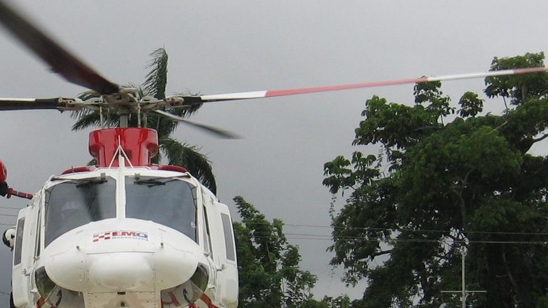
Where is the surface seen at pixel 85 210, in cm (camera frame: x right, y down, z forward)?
(-193, 58, 1166)

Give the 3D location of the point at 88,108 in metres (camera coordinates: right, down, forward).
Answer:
(-2.16, -0.53, 13.27)

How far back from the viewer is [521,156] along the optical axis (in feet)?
150

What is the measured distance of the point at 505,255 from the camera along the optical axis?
154 feet

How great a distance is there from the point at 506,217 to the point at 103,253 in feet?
119

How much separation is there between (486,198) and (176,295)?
3655cm

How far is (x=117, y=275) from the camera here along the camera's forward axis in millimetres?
10520

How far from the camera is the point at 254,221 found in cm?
4407

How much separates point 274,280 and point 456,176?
8.70m

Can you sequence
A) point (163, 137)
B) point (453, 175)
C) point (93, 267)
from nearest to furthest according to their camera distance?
point (93, 267) → point (163, 137) → point (453, 175)

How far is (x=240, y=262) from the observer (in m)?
42.9

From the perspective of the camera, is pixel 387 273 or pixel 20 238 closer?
pixel 20 238

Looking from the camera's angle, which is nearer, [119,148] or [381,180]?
[119,148]

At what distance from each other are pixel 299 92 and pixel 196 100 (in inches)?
56.0

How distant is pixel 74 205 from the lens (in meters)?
11.8

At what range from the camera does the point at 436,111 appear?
49.0 metres

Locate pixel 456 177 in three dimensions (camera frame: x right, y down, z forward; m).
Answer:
(7.33, 0.96, 46.12)

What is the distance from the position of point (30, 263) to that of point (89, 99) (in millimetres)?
2297

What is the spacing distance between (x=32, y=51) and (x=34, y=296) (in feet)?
9.42

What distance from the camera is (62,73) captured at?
11.1 meters

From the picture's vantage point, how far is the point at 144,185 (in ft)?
39.1

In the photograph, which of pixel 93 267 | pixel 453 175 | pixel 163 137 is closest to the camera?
pixel 93 267

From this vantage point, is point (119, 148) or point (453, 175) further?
point (453, 175)
